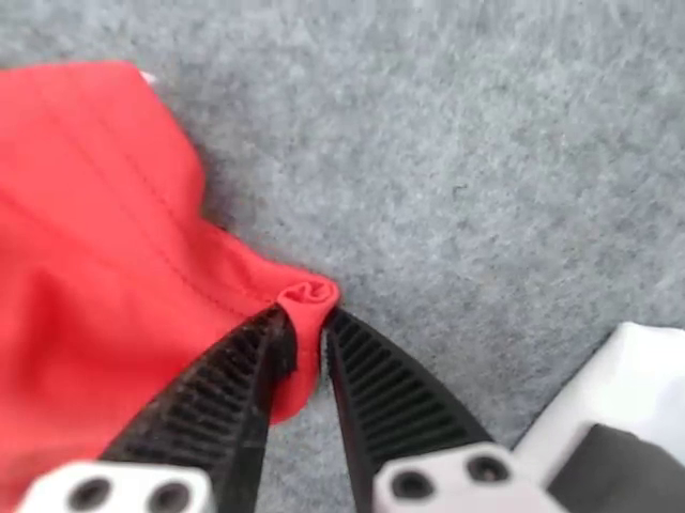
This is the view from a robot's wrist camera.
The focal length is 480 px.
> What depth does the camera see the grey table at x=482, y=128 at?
Approx. 11.0 cm.
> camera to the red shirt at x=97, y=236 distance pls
Approx. 10.7 cm.
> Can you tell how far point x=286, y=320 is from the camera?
Approx. 11.3 cm.
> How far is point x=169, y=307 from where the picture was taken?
Approx. 11.2 cm.
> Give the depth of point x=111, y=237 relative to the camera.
Approx. 10.7 cm.
